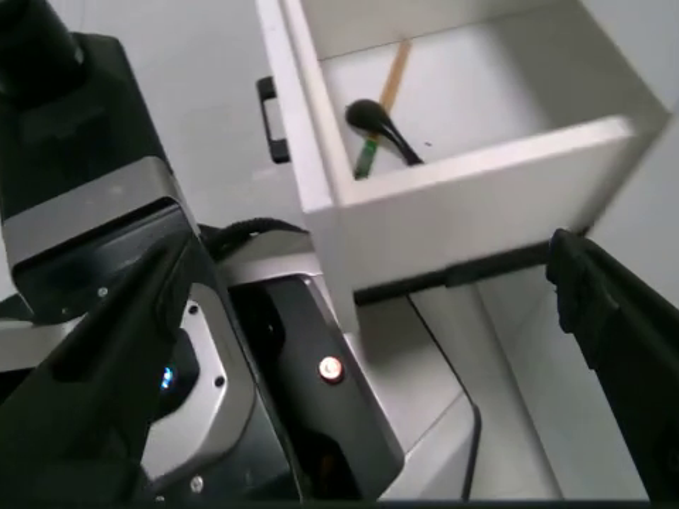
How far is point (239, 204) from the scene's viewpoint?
979 mm

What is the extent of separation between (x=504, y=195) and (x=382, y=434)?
0.292m

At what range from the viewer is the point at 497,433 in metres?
0.656

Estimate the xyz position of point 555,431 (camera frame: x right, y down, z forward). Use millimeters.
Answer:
(249, 205, 522)

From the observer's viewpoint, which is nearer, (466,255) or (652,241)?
(652,241)

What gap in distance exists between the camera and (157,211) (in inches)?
14.13

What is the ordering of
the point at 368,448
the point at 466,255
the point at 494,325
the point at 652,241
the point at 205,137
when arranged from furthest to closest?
the point at 205,137, the point at 494,325, the point at 368,448, the point at 466,255, the point at 652,241

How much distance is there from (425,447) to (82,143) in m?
0.440

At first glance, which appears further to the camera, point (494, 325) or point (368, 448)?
point (494, 325)

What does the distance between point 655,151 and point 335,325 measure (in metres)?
0.364

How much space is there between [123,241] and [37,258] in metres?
0.068

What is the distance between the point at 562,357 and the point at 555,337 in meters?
0.021

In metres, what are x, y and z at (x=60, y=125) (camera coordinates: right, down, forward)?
(-0.246, -0.114, 0.401)

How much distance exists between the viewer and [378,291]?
41.9cm

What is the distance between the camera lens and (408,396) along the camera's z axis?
50.6cm

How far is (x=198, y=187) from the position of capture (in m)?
1.024

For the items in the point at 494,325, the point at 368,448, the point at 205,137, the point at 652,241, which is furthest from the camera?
the point at 205,137

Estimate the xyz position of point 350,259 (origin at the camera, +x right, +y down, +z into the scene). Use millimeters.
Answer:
(8, 4, 356)

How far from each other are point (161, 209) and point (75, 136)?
4.63 inches

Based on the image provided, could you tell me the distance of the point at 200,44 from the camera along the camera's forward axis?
123.9 cm

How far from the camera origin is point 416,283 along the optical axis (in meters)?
0.422

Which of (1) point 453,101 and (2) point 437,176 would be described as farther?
(1) point 453,101

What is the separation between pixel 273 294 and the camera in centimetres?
57.8
